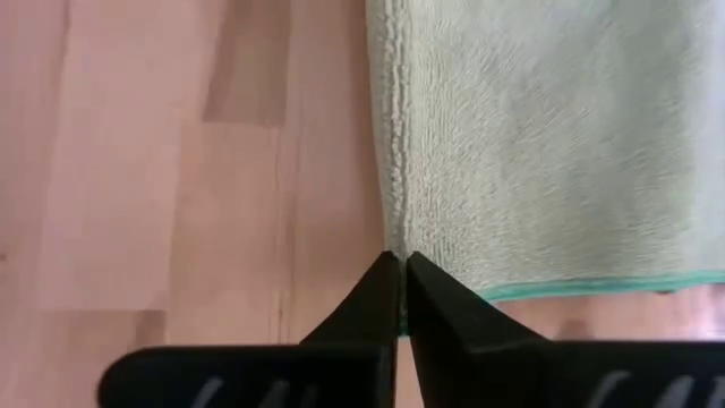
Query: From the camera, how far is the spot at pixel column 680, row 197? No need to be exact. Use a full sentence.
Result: The depth of the spot at pixel column 680, row 197 is 146 mm.
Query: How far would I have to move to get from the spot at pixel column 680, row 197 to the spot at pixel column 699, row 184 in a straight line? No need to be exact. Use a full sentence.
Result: Measured point to point, the spot at pixel column 680, row 197 and the spot at pixel column 699, row 184 are 10 mm apart.
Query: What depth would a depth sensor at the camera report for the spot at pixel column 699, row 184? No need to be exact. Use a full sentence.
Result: The distance between the camera and the spot at pixel column 699, row 184 comes out to 147 mm.
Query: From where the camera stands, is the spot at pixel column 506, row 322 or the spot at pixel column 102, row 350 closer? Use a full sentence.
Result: Checking the spot at pixel column 506, row 322 against the spot at pixel column 102, row 350, the one with less depth is the spot at pixel column 506, row 322.
